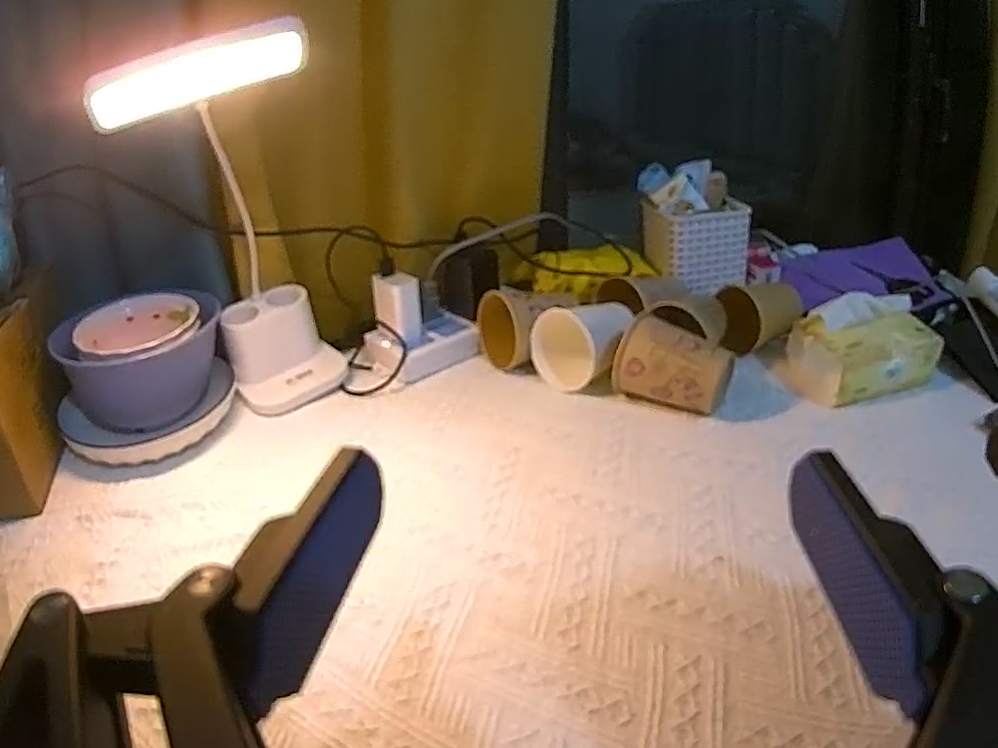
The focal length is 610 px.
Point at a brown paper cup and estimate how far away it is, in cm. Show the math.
Location: (665, 363)
Endpoints: (619, 348), (728, 384)
Size in the image = √((728 - 619)² + (384 - 348)²) = 115 px
Physical size ≈ 9.1 cm
Depth = focal length · physical size / size in the image = 610 · 9.1 / 115 = 48.3 cm
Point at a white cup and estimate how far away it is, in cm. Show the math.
Location: (571, 345)
Endpoints: (579, 306), (587, 386)
Size in the image = √((587 - 579)² + (386 - 306)²) = 80 px
Physical size ≈ 6.7 cm
Depth = focal length · physical size / size in the image = 610 · 6.7 / 80 = 51.1 cm
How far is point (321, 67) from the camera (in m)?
0.48
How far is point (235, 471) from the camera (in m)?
0.40
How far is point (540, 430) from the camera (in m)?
0.48
